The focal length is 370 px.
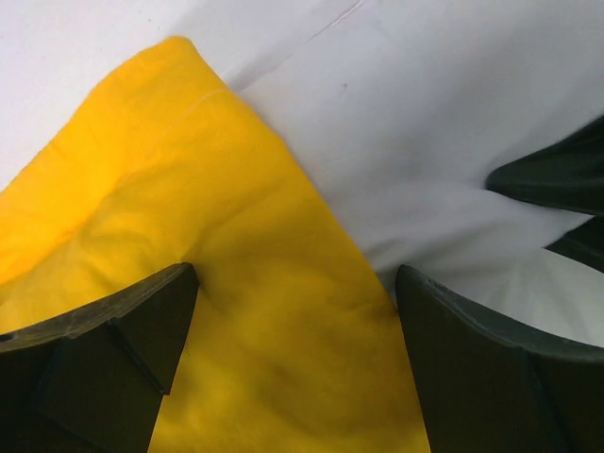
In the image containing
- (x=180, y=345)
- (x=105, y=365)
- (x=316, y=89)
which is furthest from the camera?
(x=316, y=89)

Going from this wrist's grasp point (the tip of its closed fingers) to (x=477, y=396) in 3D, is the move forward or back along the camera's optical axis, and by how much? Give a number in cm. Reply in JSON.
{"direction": "back", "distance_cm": 7.3}

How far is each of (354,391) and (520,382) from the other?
86mm

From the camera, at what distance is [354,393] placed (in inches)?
5.39

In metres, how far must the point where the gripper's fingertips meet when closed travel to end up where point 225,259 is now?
0.029

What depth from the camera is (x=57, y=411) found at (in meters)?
0.068

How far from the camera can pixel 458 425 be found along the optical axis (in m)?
0.086

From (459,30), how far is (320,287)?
12.5cm

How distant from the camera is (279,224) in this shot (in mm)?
146

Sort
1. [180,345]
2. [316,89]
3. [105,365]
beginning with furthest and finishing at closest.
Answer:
[316,89]
[180,345]
[105,365]

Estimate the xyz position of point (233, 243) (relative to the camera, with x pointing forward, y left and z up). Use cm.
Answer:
(14.9, 2.9, -0.5)

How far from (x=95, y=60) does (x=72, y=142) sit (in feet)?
0.309

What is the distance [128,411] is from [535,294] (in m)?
0.150

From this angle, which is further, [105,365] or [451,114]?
[451,114]

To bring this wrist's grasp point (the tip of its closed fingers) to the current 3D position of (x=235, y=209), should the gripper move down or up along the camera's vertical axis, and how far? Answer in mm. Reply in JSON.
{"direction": "up", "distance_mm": 24}

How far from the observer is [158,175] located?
15.9 cm

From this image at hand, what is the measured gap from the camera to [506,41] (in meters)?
0.154

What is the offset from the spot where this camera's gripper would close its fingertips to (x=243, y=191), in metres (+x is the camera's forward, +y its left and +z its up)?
(0.000, 0.021, 0.032)

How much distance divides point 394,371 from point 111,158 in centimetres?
15.6

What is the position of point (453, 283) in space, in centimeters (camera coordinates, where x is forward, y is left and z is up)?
(14.7, -5.9, -2.1)

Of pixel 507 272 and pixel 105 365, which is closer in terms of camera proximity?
pixel 105 365

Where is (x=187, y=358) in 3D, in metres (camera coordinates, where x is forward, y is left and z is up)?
(0.148, 0.048, -0.051)

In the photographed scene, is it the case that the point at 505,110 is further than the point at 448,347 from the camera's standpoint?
Yes

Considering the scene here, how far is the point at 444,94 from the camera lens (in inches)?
6.16

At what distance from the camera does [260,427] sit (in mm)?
140

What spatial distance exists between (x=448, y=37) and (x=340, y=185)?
80 mm

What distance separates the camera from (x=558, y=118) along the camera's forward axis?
148mm
